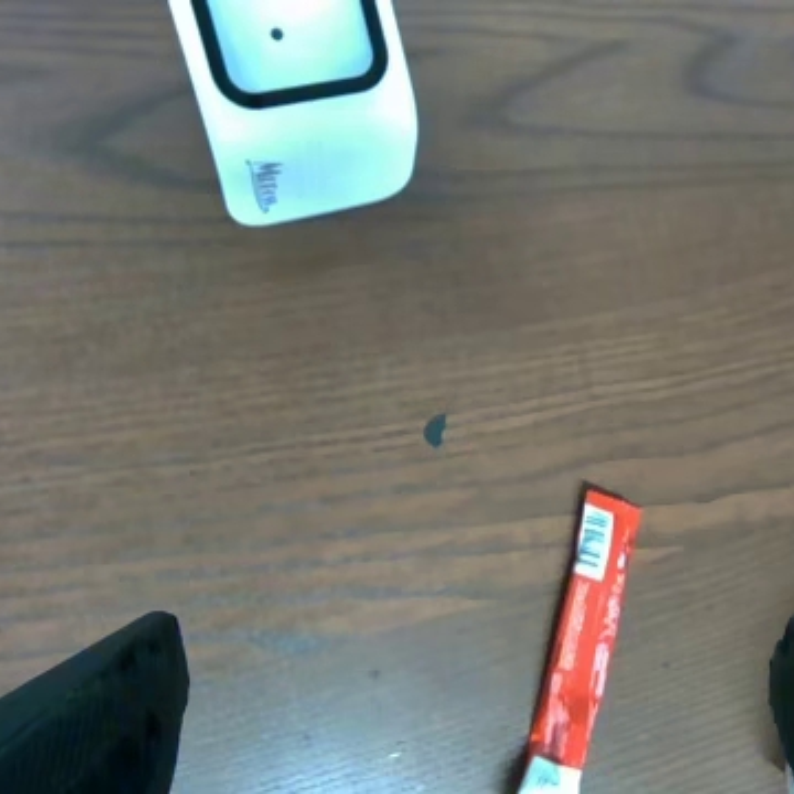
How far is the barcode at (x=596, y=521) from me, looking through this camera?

0.344 meters.

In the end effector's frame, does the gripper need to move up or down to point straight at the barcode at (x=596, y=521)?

Down.

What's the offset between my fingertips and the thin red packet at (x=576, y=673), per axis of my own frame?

0.046 meters right, 0.185 meters down and 0.168 meters forward.

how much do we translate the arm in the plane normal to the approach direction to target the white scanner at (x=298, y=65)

0.073 meters left and 0.066 meters up.

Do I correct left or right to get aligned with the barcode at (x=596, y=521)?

Right.

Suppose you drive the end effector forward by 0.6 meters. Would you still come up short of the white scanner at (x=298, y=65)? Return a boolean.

False

